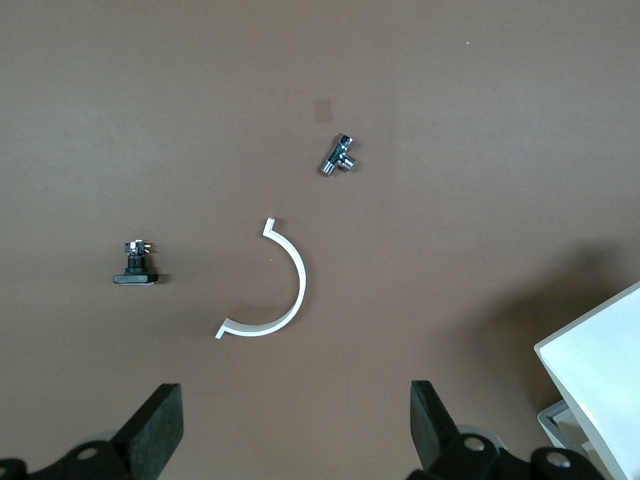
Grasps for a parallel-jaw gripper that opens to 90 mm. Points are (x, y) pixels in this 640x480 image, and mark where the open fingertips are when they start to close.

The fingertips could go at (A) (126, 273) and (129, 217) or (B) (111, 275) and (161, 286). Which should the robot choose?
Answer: B

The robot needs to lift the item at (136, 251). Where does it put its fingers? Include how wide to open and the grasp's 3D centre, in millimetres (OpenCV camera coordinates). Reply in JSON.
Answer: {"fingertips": [[132, 233], [135, 289]], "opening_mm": 84, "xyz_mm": [-277, 25, 565]}

